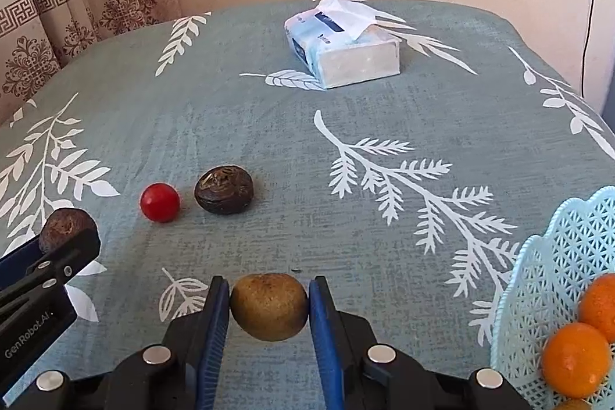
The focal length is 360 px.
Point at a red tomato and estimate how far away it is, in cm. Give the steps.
Pixel: (158, 202)
Edge pixels: (159, 182), (159, 221)
Size in pixels = 221 − 182 = 39 px
True size ≈ 2.8 cm
Distance = focal length × true size ÷ size in pixels = 360 × 2.8 ÷ 39 = 25.8 cm
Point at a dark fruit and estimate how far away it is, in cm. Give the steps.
Pixel: (226, 188)
Edge pixels: (195, 189), (253, 189)
Size in pixels = 253 − 195 = 58 px
True size ≈ 4.2 cm
Distance = focal length × true size ÷ size in pixels = 360 × 4.2 ÷ 58 = 26.1 cm
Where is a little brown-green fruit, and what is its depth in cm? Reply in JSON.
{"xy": [268, 304], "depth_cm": 11.0}
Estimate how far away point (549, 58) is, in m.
0.933
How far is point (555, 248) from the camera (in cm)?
14.1
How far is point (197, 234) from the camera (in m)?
0.247
